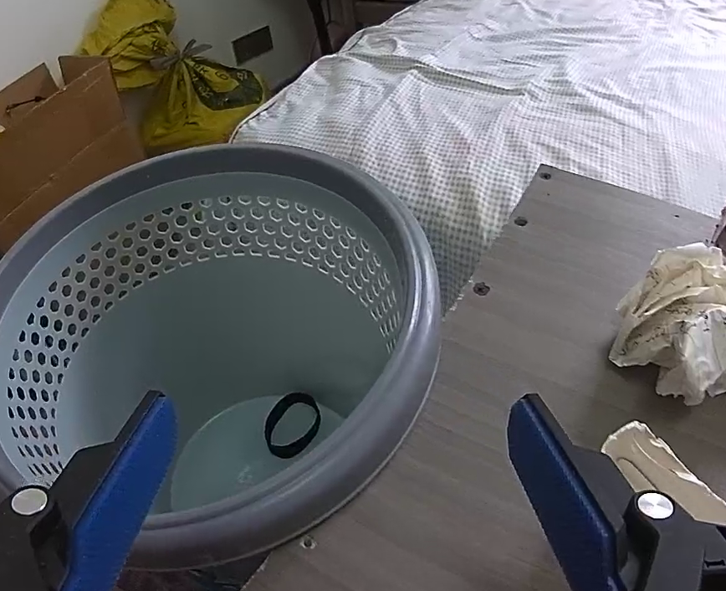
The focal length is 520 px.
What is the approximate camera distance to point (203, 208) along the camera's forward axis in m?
0.347

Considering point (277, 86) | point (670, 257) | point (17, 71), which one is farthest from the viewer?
point (277, 86)

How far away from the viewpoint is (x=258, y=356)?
444 mm

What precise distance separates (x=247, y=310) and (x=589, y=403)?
0.281 meters

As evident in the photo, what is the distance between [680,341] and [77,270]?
1.147ft

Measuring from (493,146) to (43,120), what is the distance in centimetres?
78.9

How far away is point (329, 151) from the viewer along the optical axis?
520mm

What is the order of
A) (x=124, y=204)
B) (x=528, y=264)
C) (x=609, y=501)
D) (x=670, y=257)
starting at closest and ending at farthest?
(x=609, y=501) < (x=670, y=257) < (x=528, y=264) < (x=124, y=204)

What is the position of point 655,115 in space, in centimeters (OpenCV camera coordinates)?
(34.4, -20.4, 50.3)

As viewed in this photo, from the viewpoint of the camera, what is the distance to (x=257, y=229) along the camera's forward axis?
359mm

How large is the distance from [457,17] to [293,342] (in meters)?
0.640

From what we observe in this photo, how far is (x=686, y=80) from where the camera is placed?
1.826 ft

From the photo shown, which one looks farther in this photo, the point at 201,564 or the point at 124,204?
the point at 124,204

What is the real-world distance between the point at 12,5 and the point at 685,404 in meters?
1.361

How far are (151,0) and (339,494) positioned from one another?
4.354 ft

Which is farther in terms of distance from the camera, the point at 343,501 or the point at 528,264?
the point at 528,264

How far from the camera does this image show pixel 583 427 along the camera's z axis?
19.4 centimetres

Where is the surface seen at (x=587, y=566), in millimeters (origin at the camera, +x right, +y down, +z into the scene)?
(37, 45, 71)

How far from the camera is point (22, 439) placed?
0.744 feet

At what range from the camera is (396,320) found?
28.3 cm

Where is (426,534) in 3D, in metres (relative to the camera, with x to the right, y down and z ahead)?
(0.024, 0.089, 0.175)

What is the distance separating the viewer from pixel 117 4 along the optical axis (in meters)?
1.014

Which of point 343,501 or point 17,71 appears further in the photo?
point 17,71
